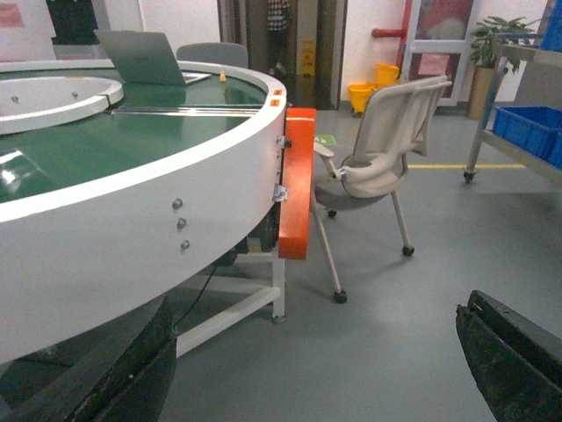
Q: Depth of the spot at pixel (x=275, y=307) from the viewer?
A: approx. 136.7 centimetres
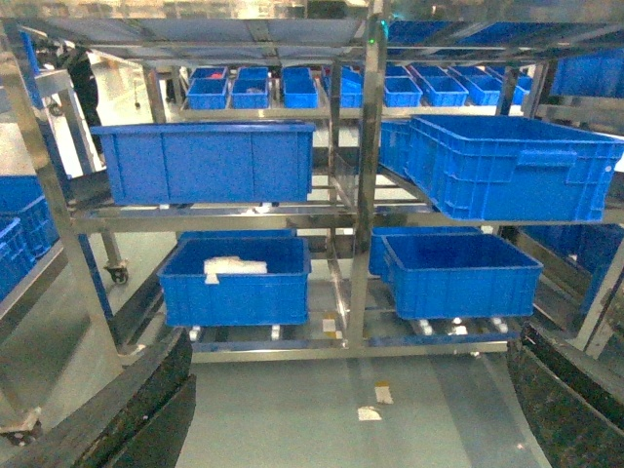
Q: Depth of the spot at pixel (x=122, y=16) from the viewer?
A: approx. 67.9 centimetres
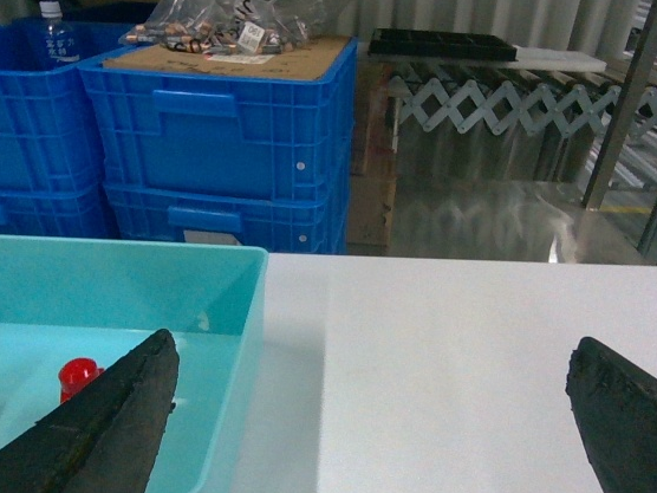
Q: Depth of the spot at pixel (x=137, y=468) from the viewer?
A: approx. 8.4 centimetres
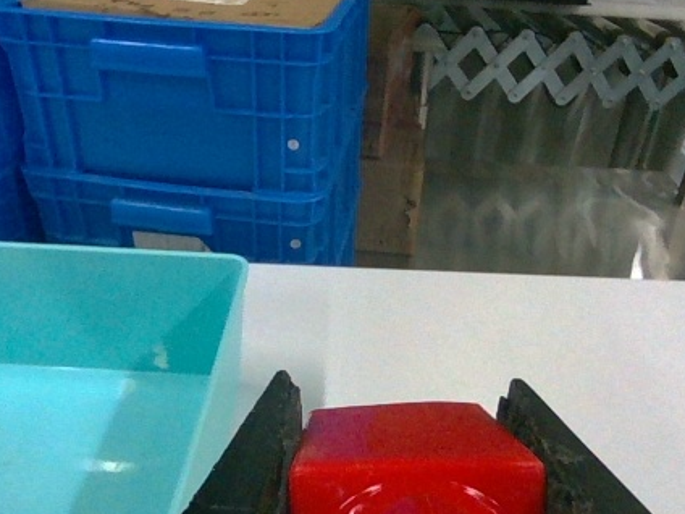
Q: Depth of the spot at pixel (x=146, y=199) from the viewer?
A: approx. 65.1 centimetres
